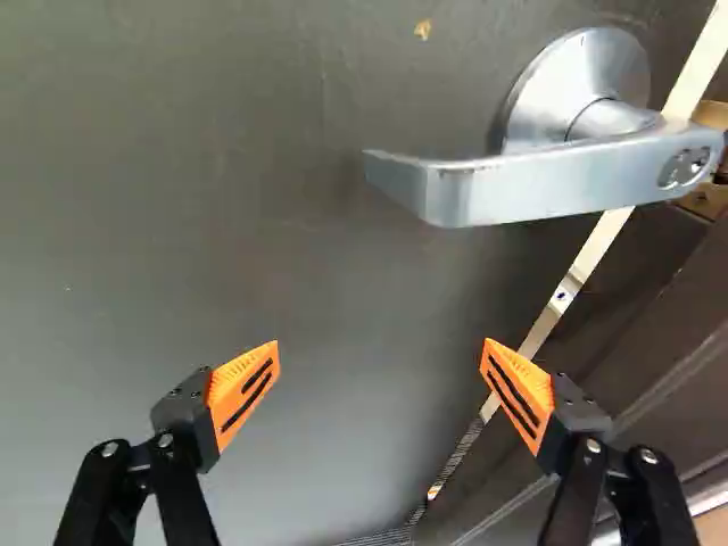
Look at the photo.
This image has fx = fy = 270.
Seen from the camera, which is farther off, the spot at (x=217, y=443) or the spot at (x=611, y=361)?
spot at (x=611, y=361)
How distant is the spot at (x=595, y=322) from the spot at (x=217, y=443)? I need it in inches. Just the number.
10.4
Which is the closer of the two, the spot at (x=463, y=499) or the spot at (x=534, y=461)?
spot at (x=534, y=461)
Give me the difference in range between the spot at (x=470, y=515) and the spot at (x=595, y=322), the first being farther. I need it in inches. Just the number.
7.3
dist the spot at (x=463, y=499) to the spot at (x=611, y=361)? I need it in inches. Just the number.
14.3
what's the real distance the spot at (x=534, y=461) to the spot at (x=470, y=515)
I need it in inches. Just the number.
8.2
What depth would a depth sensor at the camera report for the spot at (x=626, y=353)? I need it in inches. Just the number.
7.2
